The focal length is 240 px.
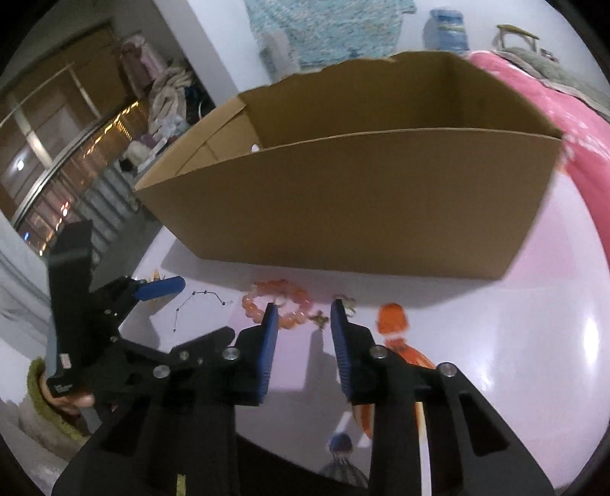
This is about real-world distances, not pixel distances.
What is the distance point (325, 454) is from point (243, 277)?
160mm

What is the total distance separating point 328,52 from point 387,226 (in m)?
2.03

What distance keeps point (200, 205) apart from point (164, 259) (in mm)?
180

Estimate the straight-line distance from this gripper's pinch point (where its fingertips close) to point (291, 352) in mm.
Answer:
38

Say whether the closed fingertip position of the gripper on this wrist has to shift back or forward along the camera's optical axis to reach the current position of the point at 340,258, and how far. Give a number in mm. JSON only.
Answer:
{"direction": "forward", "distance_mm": 29}

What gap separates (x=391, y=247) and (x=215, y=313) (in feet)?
0.51

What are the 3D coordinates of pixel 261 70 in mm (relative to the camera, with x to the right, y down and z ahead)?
(-335, -1525, 1514)

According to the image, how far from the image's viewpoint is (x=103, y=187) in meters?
1.69

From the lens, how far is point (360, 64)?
0.19m

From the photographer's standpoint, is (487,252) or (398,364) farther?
(487,252)

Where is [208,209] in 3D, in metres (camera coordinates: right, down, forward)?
(-0.064, -0.031, 0.153)

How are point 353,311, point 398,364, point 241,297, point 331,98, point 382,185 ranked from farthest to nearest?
point 331,98 → point 241,297 → point 353,311 → point 382,185 → point 398,364

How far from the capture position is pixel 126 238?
5.537 ft

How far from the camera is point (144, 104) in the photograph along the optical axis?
1.55m

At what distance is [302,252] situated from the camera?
0.545 ft

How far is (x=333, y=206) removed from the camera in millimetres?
115

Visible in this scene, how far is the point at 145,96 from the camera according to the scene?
4.806ft

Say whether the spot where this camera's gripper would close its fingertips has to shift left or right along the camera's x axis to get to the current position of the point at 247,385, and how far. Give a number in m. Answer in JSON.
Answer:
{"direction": "left", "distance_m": 0.019}

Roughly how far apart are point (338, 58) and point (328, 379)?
206.7 cm

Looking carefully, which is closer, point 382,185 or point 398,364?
point 398,364

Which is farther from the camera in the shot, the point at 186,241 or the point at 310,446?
the point at 186,241

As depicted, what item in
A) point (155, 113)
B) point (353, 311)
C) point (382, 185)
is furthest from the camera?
point (155, 113)

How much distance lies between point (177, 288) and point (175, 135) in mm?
1521

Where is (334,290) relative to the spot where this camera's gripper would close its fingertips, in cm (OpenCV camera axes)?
(2.3, -1.0, 3.8)

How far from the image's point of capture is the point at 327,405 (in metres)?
0.12

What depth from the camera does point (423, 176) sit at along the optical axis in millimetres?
81

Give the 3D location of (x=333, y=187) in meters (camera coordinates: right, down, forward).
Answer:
(0.015, -0.030, 0.104)
